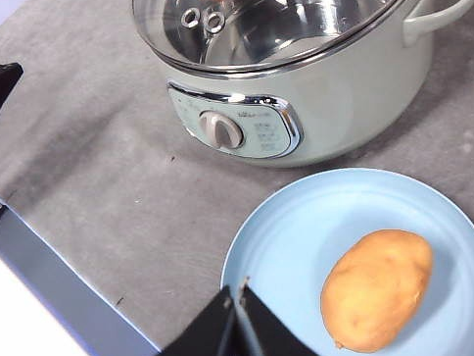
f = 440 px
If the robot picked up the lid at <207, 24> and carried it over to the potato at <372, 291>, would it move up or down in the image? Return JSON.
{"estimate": "down"}
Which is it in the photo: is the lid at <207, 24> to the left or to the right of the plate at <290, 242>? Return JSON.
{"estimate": "left"}
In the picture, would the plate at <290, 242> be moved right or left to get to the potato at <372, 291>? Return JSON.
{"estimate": "right"}
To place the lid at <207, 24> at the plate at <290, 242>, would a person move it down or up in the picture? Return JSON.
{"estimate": "down"}
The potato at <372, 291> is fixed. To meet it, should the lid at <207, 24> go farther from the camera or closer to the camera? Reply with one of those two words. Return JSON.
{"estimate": "closer"}
